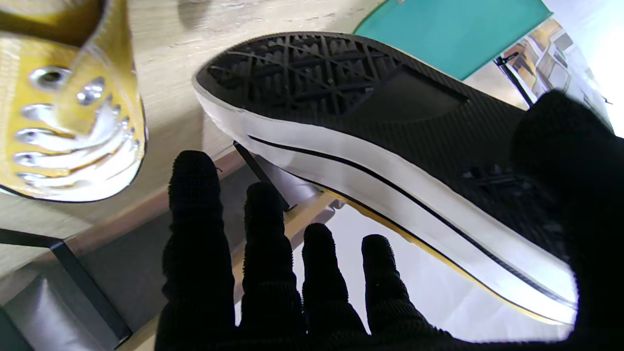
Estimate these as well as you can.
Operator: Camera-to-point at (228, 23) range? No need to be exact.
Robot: The estimated depth of the point at (228, 23) from the camera is 20 centimeters.
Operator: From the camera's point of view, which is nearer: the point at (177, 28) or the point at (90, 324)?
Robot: Measured from the camera, the closer of the point at (177, 28) and the point at (90, 324) is the point at (177, 28).
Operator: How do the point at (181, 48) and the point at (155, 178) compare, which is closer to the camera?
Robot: In the comparison between the point at (181, 48) and the point at (155, 178), the closer to the camera is the point at (181, 48).
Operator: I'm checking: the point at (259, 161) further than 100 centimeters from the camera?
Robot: Nope
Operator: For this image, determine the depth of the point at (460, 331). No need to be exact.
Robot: The camera sees the point at (460, 331) at a depth of 54 centimeters.
